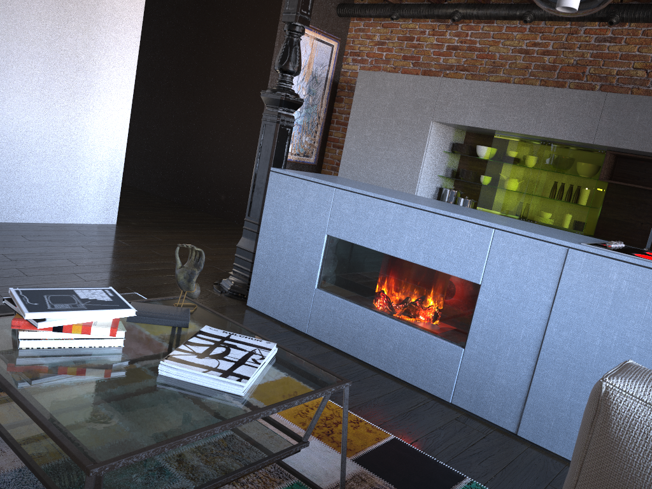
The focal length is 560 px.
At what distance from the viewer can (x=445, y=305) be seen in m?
2.56

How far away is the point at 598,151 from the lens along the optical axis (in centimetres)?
456

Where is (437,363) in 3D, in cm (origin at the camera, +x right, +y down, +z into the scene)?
(51, 53, 257)

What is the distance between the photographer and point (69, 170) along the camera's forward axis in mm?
4495

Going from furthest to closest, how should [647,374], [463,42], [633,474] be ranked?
[463,42]
[647,374]
[633,474]

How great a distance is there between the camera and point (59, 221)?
4.54m

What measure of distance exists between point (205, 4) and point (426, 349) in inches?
211

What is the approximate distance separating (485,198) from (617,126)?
1296mm

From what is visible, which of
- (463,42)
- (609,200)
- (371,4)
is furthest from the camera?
(371,4)

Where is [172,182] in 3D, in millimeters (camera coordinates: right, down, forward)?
(-1877, -802, 6892)

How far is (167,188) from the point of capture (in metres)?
6.96

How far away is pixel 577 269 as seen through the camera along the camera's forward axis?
218 centimetres

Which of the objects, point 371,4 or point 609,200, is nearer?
point 609,200

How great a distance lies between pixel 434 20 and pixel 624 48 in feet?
6.24

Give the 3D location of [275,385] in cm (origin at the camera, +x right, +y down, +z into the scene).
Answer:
(-13, 35, 144)

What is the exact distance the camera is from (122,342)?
1.49m

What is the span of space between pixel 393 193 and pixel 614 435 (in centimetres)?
194

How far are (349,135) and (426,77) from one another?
975 mm

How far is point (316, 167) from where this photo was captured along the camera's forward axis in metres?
6.76

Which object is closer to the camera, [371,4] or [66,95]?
[66,95]

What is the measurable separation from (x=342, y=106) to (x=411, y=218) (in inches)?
168

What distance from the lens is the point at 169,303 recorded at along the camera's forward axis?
1.90m
